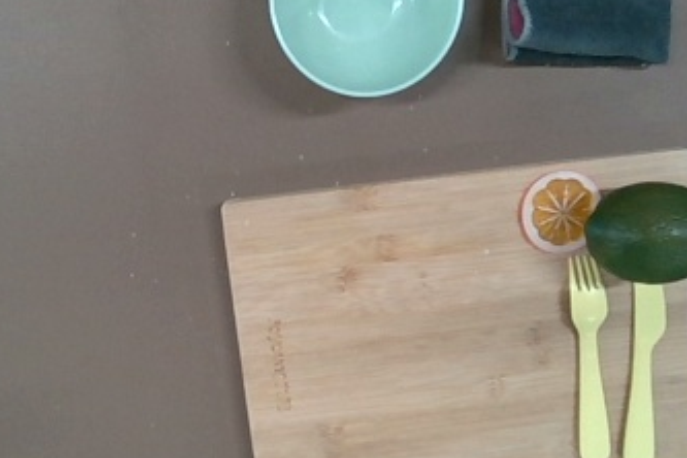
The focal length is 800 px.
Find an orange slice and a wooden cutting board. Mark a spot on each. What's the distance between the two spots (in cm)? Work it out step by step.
Orange slice: at (560, 201), depth: about 54.7 cm
Wooden cutting board: at (409, 341), depth: about 56.7 cm
Difference across the image: about 14.1 cm
Depth difference = 56.7 - 54.7 = 2.0 cm
Total distance = sqrt(difference across the image^2 + depth difference^2) = sqrt(14.1^2 + 2.0^2) = 14.2 cm
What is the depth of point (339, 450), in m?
0.58
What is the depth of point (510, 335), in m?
0.57
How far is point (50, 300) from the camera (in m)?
0.57
